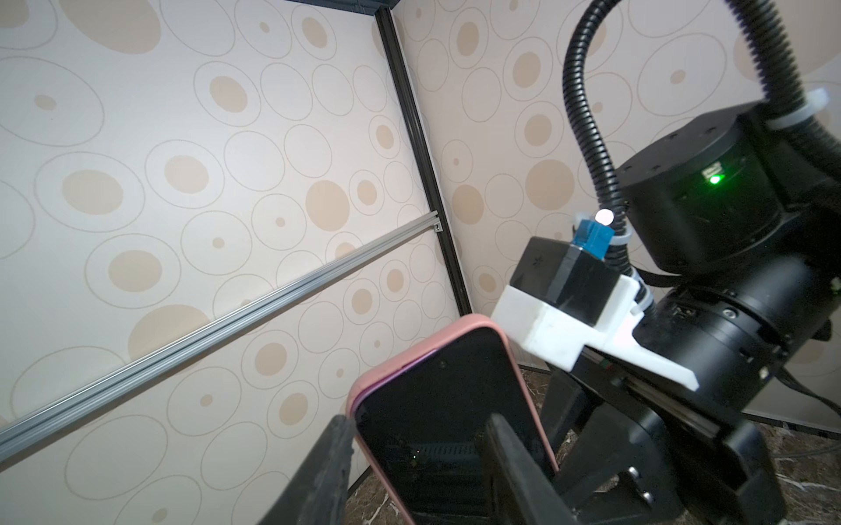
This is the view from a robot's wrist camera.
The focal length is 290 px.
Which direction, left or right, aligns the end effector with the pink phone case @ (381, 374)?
Left
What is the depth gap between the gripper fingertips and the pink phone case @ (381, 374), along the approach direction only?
28 mm
